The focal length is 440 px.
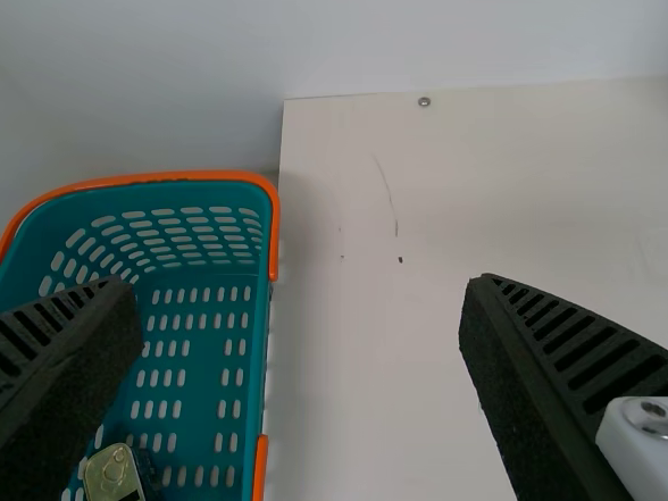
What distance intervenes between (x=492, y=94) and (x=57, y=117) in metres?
0.559

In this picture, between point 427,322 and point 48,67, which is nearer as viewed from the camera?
point 427,322

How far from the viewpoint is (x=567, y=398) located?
0.074 metres

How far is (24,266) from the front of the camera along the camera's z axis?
424mm

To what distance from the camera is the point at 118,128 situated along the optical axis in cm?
59.9

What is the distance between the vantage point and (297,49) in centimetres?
49.2

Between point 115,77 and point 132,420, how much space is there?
1.358 feet

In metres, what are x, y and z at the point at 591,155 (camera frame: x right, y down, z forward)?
(0.280, -0.104, 0.479)

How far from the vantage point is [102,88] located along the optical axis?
1.766 feet

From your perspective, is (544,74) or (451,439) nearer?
(451,439)

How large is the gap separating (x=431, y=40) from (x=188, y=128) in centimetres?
33.3

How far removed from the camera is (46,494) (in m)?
0.078

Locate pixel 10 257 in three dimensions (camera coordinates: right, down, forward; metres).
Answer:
(-0.304, 0.006, 0.411)

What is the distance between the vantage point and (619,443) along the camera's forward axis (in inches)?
2.49

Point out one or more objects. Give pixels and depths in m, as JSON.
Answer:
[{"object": "pale greenish lid", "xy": [118, 489], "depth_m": 0.455}]

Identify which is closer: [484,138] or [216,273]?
[484,138]

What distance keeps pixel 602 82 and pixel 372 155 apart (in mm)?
293

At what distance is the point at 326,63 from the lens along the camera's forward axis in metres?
0.509
